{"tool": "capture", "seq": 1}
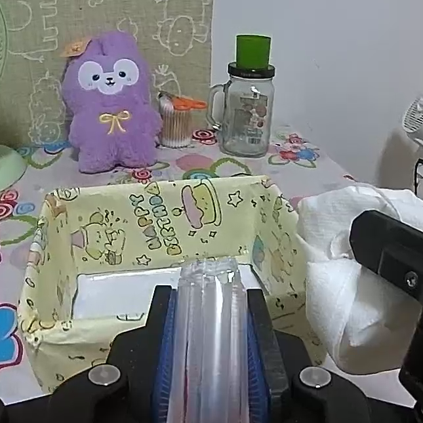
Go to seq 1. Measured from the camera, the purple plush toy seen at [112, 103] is 21.7 inches away.
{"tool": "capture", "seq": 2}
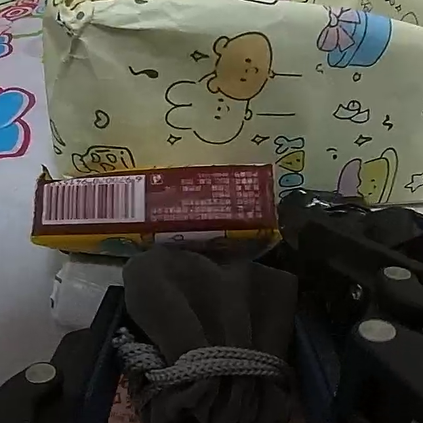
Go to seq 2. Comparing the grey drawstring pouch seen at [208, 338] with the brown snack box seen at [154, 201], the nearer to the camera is the grey drawstring pouch.
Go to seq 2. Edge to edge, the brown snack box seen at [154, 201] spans 0.8 inches.
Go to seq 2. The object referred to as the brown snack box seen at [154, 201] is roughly 2.7 inches long.
